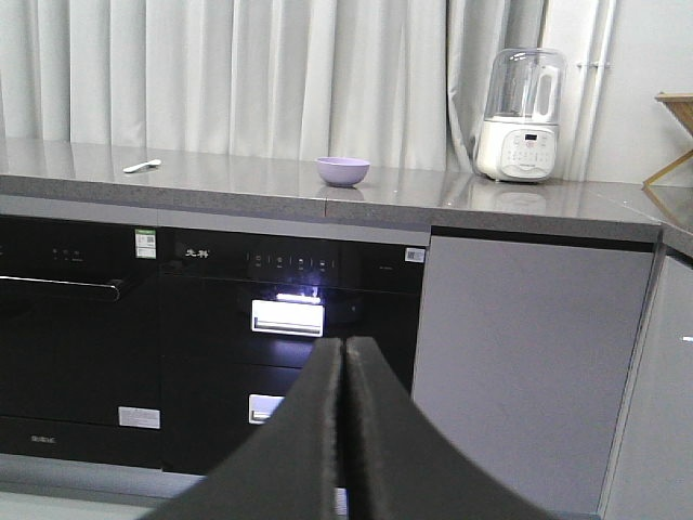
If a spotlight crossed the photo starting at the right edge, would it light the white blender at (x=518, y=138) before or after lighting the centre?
before
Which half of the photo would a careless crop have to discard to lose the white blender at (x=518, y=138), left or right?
right
